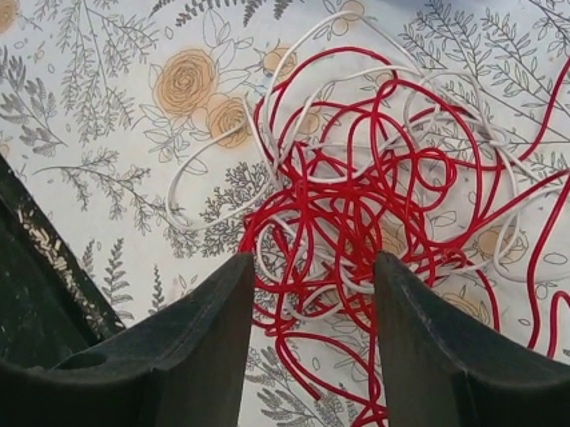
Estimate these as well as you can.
**Quick one: depth of the spot at (96,75)?**
12.6 in

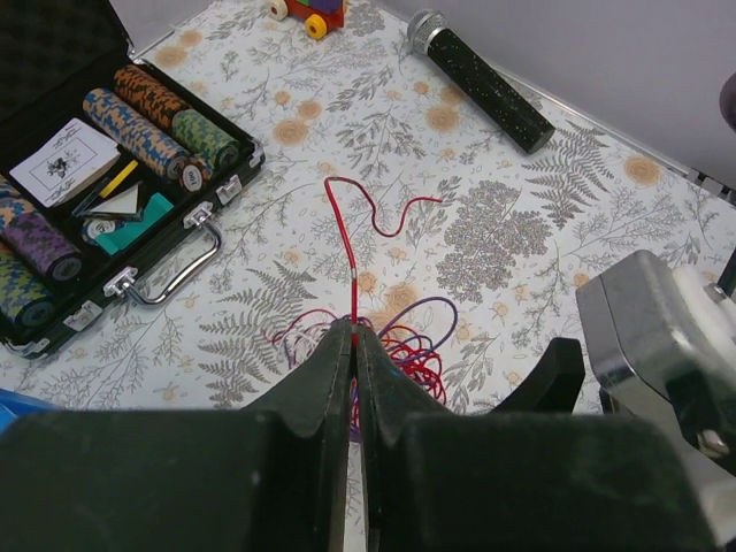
**Quick one: depth of the spot at (472,186)?**
19.8 in

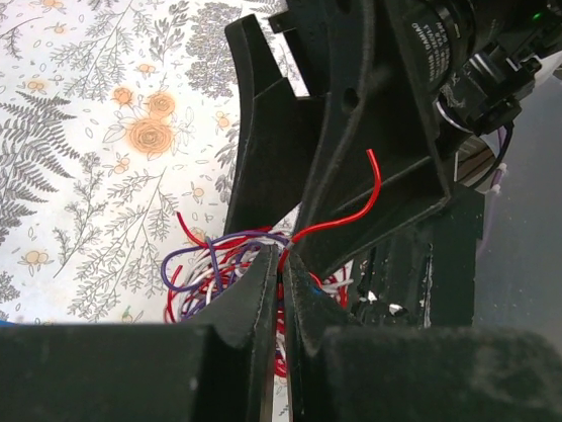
**Quick one: depth of the spot at (75,17)?**
17.1 in

